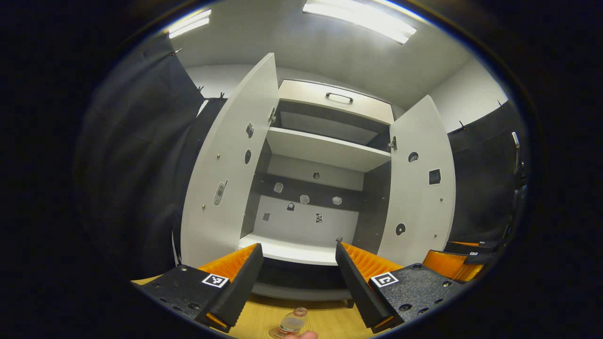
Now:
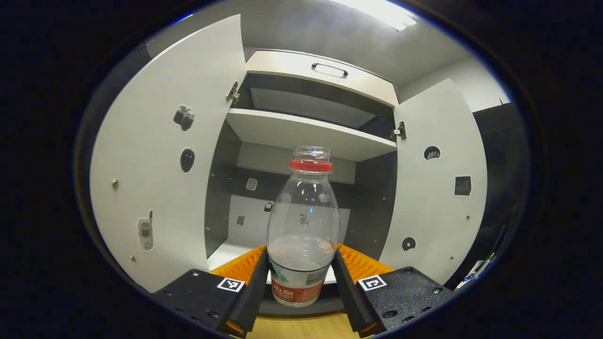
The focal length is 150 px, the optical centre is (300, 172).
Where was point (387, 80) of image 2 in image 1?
[386, 102]
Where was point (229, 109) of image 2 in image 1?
[269, 128]
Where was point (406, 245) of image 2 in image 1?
[398, 230]
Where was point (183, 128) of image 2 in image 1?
[249, 136]
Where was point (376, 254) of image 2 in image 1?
[377, 244]
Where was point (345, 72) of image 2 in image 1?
[350, 99]
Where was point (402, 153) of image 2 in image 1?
[394, 160]
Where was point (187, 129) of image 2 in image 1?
[250, 137]
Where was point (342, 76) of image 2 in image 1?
[348, 102]
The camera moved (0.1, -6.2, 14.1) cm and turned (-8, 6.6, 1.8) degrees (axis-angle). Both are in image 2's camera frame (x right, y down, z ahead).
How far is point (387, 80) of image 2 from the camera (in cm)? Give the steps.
In image 1: (386, 102)
Lens distortion: too large to triangulate
Estimated depth ≈ 37.5 cm
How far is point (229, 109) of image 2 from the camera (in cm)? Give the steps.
In image 1: (269, 128)
Lens distortion: too large to triangulate
Estimated depth ≈ 29.0 cm
